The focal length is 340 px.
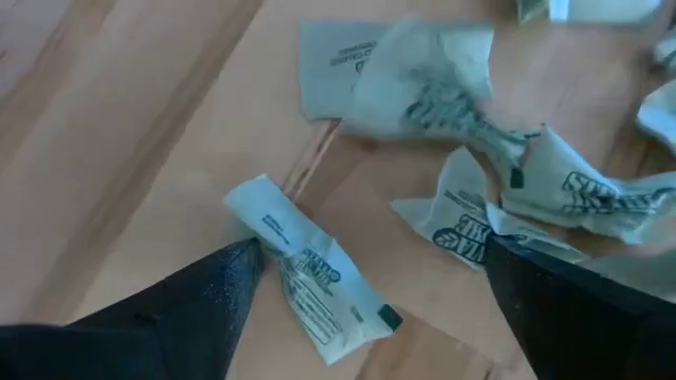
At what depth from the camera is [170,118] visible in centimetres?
9.1

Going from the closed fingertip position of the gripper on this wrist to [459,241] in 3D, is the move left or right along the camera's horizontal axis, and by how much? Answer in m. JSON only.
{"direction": "right", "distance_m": 0.020}

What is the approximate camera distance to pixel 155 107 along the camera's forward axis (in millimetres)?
91

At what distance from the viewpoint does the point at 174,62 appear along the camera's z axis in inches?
3.57

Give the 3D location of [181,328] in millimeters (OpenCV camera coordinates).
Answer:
(-31, 26, 65)

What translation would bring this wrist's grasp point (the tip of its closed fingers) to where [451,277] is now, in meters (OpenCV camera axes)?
(0.018, 0.005, -0.018)

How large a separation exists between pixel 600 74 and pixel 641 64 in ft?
0.037

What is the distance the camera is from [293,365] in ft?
0.298

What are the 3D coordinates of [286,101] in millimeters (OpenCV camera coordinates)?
(-15, -24, 91)

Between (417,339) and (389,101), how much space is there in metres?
0.064

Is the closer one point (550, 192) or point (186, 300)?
point (186, 300)

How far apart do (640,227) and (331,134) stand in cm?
8.4

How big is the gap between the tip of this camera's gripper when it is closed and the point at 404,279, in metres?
0.019

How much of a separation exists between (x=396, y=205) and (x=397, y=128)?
0.80 inches

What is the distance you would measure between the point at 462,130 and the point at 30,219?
0.385 ft

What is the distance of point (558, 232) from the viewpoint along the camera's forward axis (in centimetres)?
9.3

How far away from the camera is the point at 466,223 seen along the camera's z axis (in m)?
0.091

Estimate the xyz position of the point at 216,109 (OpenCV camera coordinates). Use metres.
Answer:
(-0.034, -0.022, 0.091)

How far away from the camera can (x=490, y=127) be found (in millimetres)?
90

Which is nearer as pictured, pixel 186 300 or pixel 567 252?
pixel 186 300

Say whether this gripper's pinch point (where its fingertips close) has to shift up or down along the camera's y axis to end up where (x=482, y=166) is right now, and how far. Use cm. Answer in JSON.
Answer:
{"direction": "up", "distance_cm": 2.5}

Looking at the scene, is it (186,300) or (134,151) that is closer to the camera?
(186,300)

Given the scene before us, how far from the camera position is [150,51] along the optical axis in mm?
91

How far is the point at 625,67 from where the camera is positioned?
9.2 centimetres

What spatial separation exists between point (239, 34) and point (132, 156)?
4.3 cm
